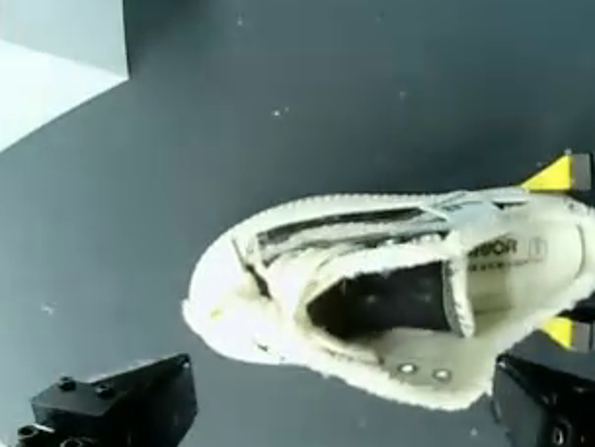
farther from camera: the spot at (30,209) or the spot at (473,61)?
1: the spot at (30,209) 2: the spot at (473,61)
1

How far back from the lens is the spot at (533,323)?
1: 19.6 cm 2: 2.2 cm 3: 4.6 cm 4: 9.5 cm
1

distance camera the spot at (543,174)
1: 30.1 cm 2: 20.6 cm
2

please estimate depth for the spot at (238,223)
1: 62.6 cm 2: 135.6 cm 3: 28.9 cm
3

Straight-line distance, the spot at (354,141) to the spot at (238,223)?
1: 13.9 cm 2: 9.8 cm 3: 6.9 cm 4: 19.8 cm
2

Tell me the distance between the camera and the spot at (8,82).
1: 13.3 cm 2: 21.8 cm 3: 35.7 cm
2

